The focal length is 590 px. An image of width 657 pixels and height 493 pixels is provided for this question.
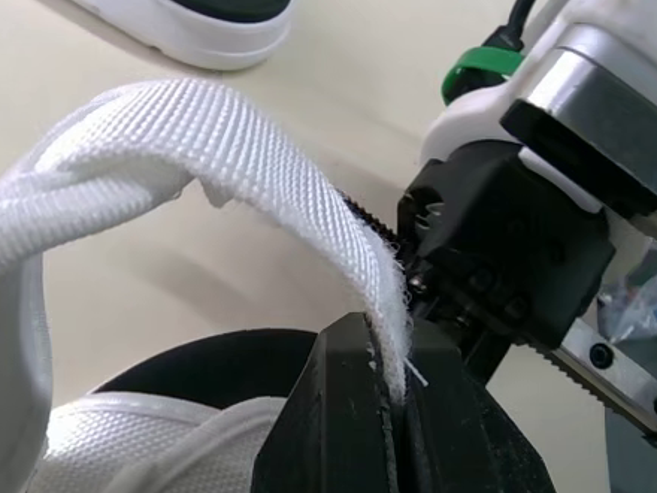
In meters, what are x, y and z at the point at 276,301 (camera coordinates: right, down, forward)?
(-0.017, 0.018, 0.195)

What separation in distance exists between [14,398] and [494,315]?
0.093 m

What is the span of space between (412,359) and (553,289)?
0.207ft

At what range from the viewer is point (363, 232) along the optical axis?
0.076 metres

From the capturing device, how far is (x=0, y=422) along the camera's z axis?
84 mm

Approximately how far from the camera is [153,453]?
10.3cm

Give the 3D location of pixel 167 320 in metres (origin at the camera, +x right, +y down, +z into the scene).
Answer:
(-0.048, 0.022, 0.175)

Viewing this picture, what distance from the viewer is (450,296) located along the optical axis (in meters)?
0.131

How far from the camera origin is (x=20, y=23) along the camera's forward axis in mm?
214

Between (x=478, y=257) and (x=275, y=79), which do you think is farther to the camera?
(x=275, y=79)

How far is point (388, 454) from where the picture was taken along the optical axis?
6.0 centimetres

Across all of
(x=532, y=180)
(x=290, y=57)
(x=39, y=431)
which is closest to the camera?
(x=39, y=431)

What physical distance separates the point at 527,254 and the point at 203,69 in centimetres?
16.6

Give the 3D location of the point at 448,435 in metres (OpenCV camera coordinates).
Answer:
(0.013, 0.021, 0.063)

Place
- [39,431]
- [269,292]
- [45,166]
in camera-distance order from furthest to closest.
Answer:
[269,292] → [39,431] → [45,166]

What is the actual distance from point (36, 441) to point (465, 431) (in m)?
0.069

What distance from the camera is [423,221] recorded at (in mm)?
151

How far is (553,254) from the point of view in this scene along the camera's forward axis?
12.7cm

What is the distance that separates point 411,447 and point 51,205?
46mm

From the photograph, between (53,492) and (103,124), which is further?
(53,492)

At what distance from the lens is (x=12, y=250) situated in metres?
0.058

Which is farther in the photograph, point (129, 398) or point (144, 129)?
point (129, 398)
